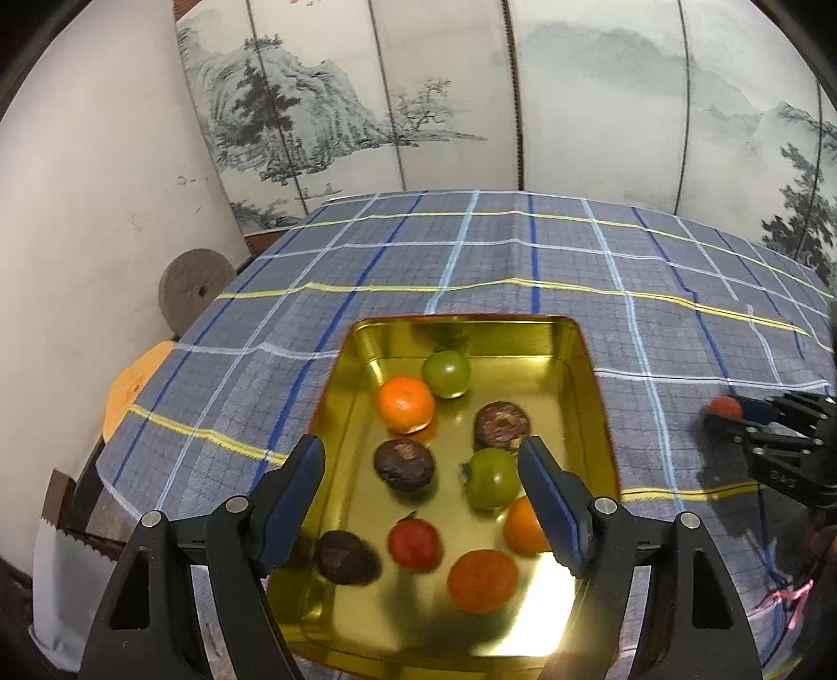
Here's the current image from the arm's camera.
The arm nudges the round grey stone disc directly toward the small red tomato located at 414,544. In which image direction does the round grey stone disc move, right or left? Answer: right
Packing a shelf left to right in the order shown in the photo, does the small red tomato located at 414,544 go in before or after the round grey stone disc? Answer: after
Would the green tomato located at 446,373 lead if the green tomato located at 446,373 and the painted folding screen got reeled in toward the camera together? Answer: yes
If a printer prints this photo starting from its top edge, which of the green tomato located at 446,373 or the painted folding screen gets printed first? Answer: the painted folding screen
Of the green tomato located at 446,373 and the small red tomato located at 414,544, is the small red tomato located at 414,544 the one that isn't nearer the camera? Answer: no
